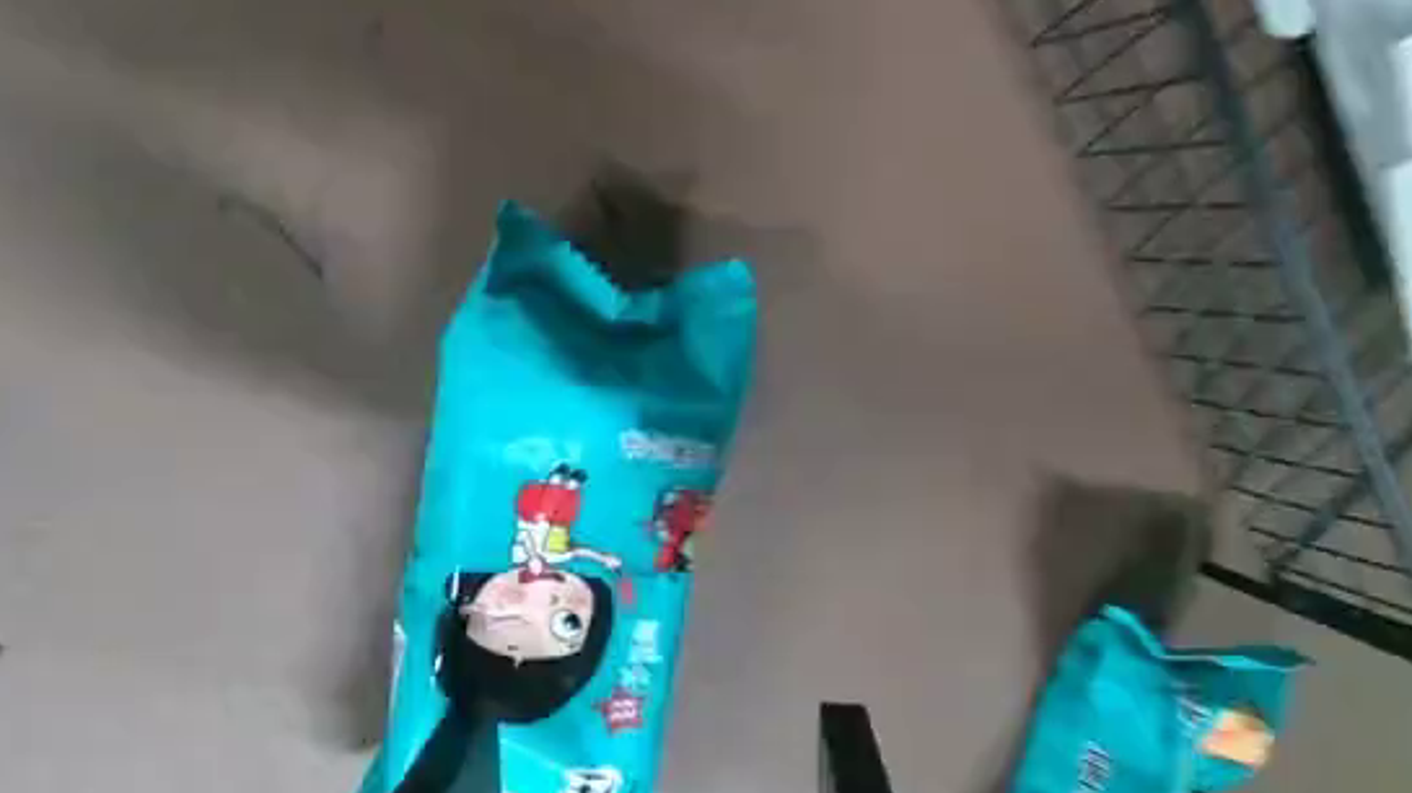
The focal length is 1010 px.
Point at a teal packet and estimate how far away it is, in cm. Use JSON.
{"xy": [586, 410], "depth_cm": 16.3}
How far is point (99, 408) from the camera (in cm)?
16.8
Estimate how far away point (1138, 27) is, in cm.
22.3
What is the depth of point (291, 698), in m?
0.188
